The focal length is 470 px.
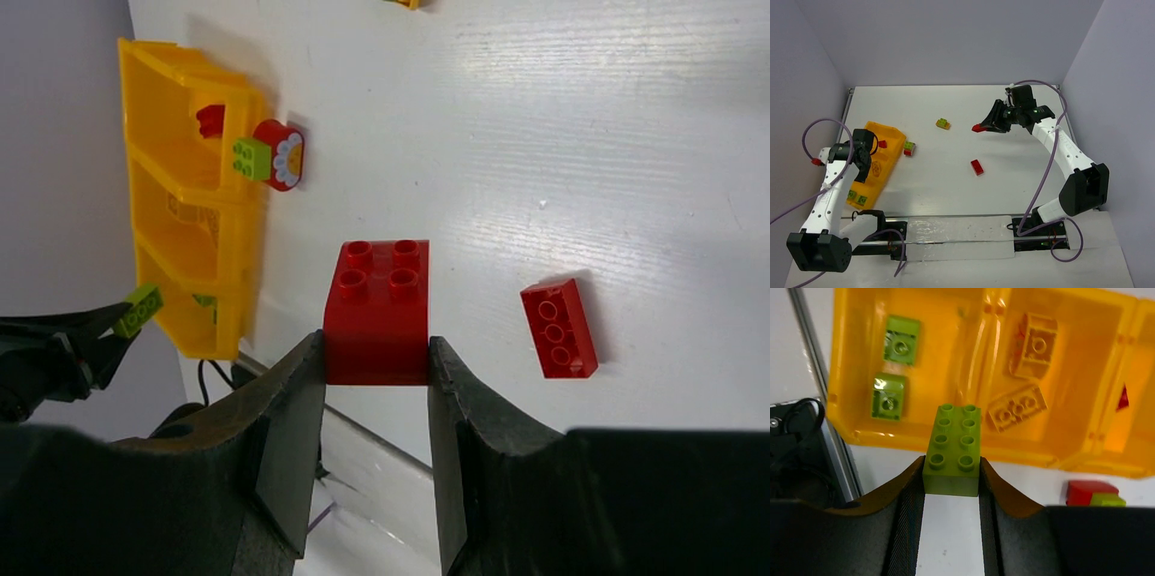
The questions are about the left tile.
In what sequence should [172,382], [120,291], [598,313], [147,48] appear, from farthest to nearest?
1. [172,382]
2. [120,291]
3. [147,48]
4. [598,313]

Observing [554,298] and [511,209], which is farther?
[511,209]

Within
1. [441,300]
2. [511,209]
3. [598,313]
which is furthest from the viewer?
[441,300]

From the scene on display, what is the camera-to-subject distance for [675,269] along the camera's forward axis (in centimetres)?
27.1

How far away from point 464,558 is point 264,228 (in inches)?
20.29

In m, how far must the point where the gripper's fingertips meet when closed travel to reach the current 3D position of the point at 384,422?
0.376

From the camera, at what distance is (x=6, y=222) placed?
62.2 cm

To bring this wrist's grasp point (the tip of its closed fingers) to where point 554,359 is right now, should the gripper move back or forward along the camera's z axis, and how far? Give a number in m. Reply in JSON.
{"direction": "forward", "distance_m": 0.169}

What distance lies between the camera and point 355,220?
442 mm

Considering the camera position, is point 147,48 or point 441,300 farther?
point 147,48

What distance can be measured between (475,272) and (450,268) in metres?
0.024

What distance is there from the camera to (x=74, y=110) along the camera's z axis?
64.7 cm

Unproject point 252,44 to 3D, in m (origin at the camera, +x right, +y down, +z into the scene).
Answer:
(-0.141, -0.242, 0.470)

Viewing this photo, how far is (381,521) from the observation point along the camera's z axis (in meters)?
0.563

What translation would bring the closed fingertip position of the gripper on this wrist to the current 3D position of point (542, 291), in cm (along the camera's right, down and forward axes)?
(10.3, -1.5, 16.1)

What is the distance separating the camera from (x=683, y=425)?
294 millimetres

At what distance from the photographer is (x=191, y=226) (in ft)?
2.105

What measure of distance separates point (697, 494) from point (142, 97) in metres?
0.632

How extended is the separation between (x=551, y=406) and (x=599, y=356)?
61mm

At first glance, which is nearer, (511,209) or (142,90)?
(511,209)

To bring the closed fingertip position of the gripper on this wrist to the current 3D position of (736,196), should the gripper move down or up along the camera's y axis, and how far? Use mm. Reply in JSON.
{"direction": "up", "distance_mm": 65}

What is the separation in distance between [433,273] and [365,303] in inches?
10.01

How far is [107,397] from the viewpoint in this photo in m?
0.778

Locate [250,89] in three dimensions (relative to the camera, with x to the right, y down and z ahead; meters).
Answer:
(-0.139, -0.189, 0.450)

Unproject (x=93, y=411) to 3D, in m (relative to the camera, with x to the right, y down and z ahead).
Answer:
(-0.495, 0.206, 0.768)

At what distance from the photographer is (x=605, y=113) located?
0.893 ft

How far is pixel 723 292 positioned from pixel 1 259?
0.801 meters
